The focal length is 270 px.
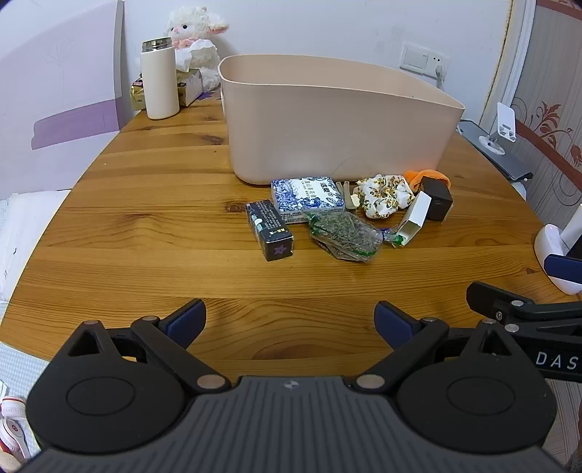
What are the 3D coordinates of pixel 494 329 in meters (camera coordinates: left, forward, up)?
(-0.075, 0.075, -0.034)

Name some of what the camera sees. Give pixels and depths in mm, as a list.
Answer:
- white bottle [160,83]: 380 mm
- dark box [269,229]: 214 mm
- big pink tub [338,120]: 236 mm
- wooden desk [145,225]: 241 mm
- fluffy toy lamb [192,29]: 446 mm

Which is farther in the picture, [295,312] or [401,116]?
[401,116]

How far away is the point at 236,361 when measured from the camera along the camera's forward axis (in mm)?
162

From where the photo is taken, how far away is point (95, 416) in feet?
0.123

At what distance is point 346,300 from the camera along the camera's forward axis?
0.202 metres

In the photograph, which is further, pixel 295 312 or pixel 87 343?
pixel 295 312

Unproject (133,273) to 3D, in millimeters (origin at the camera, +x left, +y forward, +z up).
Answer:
(134, 201, -31)

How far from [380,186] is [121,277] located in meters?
0.268

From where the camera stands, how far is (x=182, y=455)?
0.113 ft

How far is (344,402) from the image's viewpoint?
52 millimetres

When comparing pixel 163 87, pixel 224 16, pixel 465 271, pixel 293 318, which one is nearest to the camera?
pixel 293 318

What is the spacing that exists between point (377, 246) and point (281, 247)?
8.2 cm

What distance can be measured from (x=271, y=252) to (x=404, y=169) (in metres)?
0.199

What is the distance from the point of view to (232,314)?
18.7 centimetres

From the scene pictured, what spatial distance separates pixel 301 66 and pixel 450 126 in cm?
24.0

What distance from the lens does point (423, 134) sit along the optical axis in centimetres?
26.5

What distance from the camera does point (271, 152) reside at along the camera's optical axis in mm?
254
